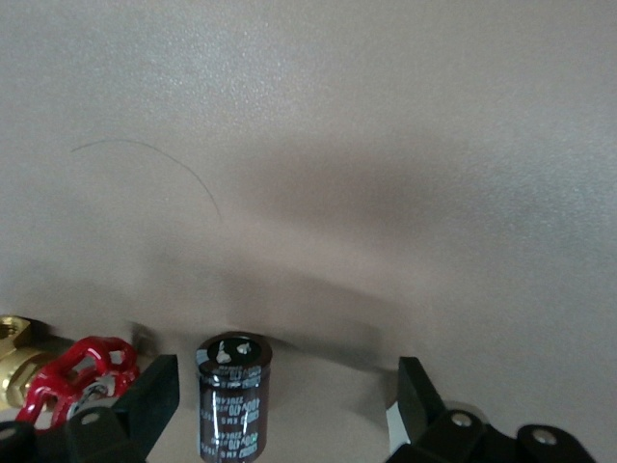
How far into the scene is the upright black electrolytic capacitor located at (233, 400), counting from the camera? A rough figure will do.
Answer:
14 centimeters
Along the viewing direction, how far away is the surface at (370, 270)? A rough figure will do.
Answer:
15 centimeters
how far away is the surface at (16, 214) from the upright black electrolytic capacitor located at (233, 400)
A rough figure will do.
Answer:
12 centimeters
Where along the depth axis is the brass fitting located at (82, 371), counting from the camera? A rough figure will do.
Answer:
14 centimeters
What's the camera's distance to the surface at (16, 214)? A rough figure will do.
Answer:
16 centimeters
Less than 26 centimeters from the camera: is that where the surface at (355, 98) is?
Answer:
yes
Tell me the distance from the viewpoint to the surface at (444, 42). A rough figure will do.
Answer:
13 centimeters
